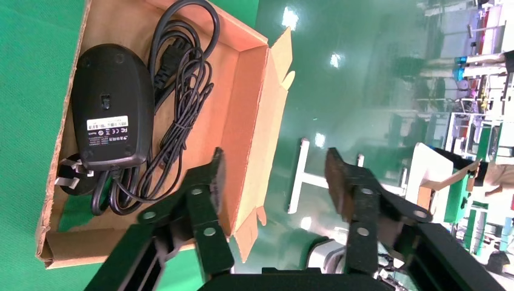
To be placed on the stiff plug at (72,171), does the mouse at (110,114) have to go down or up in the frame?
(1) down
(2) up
1

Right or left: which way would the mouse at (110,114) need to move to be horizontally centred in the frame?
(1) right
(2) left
1

